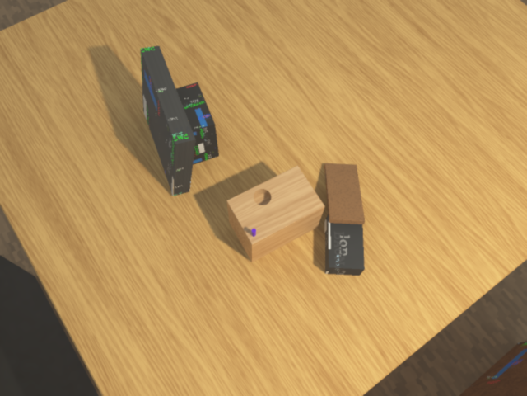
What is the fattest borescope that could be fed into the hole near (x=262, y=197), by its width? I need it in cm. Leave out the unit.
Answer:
2
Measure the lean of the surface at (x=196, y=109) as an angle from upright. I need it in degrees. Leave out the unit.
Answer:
90
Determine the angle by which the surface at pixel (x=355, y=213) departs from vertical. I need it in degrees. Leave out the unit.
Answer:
70
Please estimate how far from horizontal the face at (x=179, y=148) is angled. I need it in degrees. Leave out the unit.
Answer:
90
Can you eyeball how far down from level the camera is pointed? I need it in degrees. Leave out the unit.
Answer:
66
